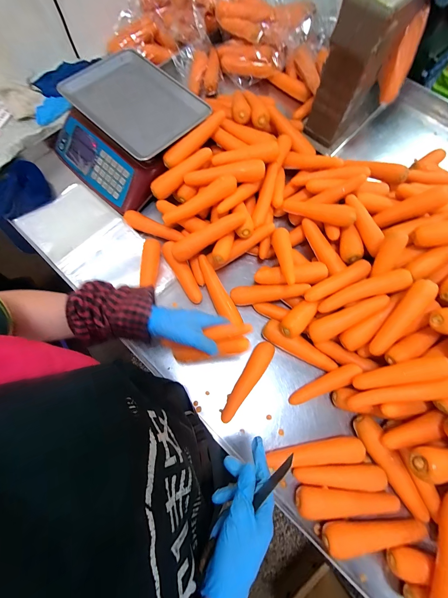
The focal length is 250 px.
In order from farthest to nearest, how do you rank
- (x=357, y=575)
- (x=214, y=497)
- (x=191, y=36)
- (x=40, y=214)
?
(x=191, y=36)
(x=40, y=214)
(x=357, y=575)
(x=214, y=497)

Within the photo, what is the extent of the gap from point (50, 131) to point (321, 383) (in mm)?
941

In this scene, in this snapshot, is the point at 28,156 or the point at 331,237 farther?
the point at 28,156

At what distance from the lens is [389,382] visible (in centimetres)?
45.5

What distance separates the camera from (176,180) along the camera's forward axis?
1.962ft

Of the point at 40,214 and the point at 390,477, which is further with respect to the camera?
the point at 40,214

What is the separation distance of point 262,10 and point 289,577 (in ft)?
6.516

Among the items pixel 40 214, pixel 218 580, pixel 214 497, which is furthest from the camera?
pixel 40 214

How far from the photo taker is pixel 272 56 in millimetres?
748

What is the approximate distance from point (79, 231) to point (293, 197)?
54.9cm

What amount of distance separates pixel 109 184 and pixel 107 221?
10.0 centimetres

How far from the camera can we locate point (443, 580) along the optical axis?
397 millimetres

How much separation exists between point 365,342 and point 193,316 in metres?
0.347

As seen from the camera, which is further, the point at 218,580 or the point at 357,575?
the point at 357,575

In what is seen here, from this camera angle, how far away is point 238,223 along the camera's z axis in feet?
1.787

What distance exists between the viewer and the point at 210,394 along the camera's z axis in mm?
529

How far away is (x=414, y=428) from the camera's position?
0.457 meters

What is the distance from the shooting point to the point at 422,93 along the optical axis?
79.5 centimetres

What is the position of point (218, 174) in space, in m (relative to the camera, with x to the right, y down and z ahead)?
(-0.012, -0.275, 0.565)

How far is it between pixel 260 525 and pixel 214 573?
66 mm

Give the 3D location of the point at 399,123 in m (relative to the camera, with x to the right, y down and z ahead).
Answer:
(0.541, -0.541, 0.786)

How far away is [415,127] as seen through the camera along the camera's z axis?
0.784m

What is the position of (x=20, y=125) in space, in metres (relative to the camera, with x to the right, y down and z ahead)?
(-0.619, -0.526, 0.775)
